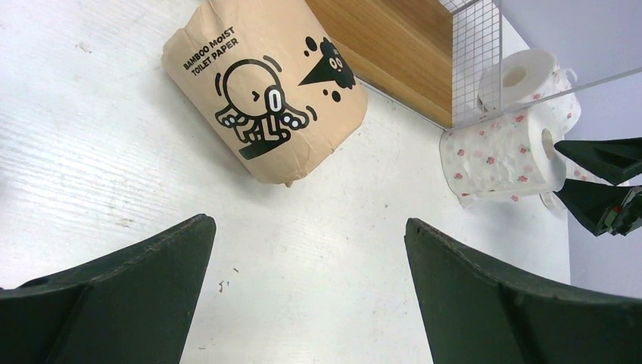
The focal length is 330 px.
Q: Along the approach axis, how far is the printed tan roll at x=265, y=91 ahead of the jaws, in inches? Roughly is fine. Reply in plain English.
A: Estimated 3 in.
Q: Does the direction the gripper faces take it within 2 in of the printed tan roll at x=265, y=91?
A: Yes
